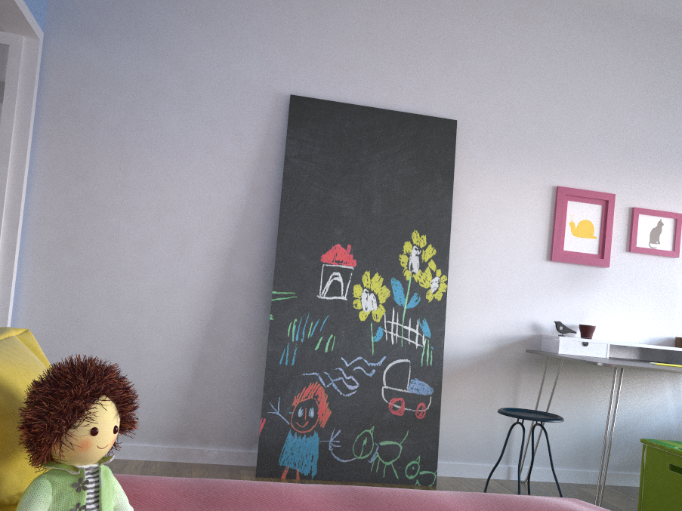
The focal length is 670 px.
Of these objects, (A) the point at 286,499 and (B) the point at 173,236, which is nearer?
(A) the point at 286,499

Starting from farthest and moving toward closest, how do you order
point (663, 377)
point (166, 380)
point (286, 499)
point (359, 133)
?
point (663, 377), point (359, 133), point (166, 380), point (286, 499)

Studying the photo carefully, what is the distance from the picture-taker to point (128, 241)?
3.47m

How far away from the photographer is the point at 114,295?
3.44 m

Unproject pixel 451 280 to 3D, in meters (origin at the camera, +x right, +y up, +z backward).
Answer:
(0.63, -0.14, -3.81)

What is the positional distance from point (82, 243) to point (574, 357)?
8.50ft

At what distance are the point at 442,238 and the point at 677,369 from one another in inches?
52.2

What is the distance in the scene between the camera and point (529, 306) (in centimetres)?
390

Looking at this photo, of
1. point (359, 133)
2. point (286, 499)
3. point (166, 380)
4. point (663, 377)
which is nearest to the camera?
point (286, 499)

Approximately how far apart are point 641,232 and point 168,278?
279 cm

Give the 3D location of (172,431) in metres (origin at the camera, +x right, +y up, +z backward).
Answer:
(-0.88, -0.92, -3.46)

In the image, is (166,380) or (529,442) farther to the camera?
(529,442)

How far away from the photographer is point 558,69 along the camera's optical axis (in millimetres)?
4020

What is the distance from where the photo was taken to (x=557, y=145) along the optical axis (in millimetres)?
3991

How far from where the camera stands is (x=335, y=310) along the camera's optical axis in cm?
352

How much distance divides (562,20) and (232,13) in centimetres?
193

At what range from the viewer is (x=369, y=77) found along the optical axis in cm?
378

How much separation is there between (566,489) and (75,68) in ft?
11.4

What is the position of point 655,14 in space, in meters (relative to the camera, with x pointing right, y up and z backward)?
(1.87, 1.43, -4.08)

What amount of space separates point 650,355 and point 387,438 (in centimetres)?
174

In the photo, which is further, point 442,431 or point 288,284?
point 442,431

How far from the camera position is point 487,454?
3801 mm

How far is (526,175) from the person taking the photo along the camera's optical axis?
12.9ft
